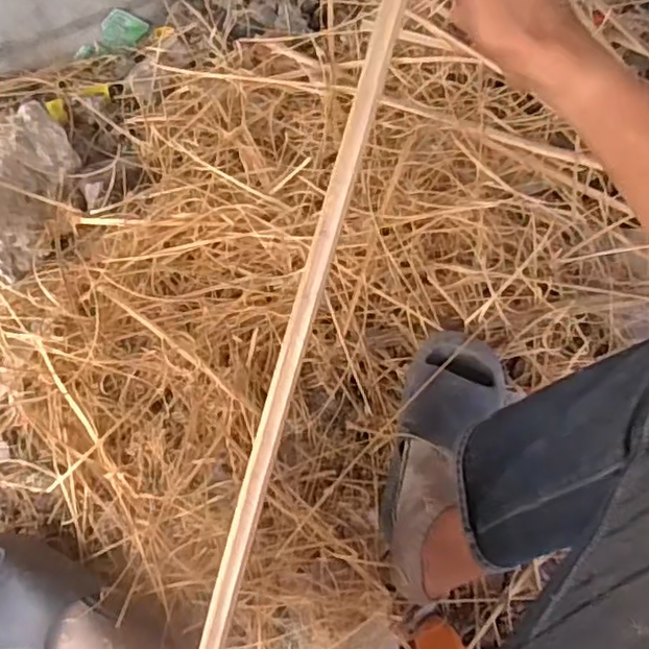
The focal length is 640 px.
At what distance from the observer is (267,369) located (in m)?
0.836

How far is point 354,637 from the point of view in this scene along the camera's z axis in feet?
2.437

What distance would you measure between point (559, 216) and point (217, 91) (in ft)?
1.730

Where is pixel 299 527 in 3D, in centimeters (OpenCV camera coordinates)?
(-3.1, 24.1, 76.7)

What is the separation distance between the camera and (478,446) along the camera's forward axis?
0.653 meters

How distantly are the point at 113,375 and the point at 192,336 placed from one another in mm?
113

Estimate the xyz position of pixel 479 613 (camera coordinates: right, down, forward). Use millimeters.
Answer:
(182, 342, 780)

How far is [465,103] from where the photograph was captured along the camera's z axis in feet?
3.155

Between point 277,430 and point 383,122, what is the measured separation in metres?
0.711

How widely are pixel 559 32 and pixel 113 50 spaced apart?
85.7 cm

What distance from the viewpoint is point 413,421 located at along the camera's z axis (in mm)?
808

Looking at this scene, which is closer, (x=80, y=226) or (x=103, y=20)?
(x=80, y=226)

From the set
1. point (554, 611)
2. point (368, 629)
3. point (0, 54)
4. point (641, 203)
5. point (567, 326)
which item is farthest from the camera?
point (0, 54)

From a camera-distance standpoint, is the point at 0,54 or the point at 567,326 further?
the point at 0,54

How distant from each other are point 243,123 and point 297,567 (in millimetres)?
617

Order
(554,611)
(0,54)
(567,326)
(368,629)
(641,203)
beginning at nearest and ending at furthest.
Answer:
1. (641,203)
2. (554,611)
3. (368,629)
4. (567,326)
5. (0,54)

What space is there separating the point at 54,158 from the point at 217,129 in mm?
237

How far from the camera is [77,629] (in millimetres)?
687

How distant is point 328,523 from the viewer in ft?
2.592

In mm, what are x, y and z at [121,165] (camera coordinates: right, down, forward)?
(-288, -225, 887)

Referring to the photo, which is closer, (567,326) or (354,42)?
(567,326)

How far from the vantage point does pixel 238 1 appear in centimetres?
99.5

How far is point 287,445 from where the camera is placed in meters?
0.813
